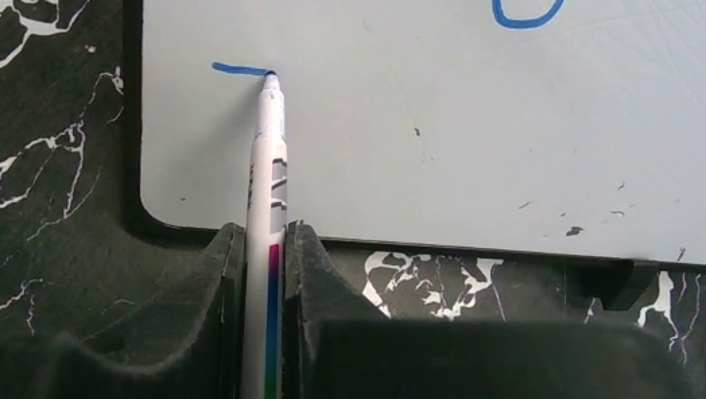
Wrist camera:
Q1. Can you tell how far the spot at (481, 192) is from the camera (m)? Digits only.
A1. 0.231

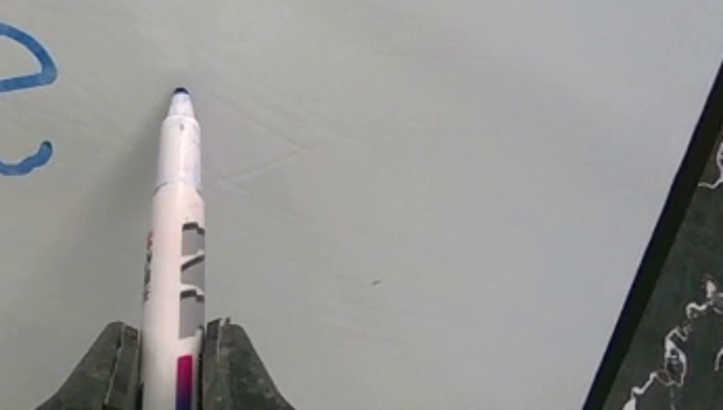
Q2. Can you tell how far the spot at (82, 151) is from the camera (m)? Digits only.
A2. 0.187

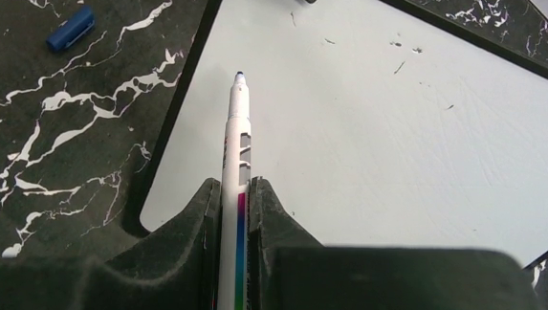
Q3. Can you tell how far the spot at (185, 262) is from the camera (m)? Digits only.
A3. 0.074

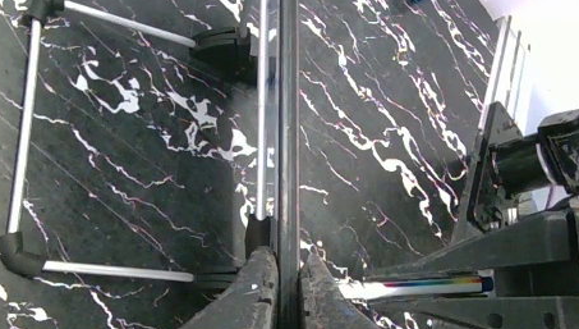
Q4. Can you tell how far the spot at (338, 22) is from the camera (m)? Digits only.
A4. 0.515

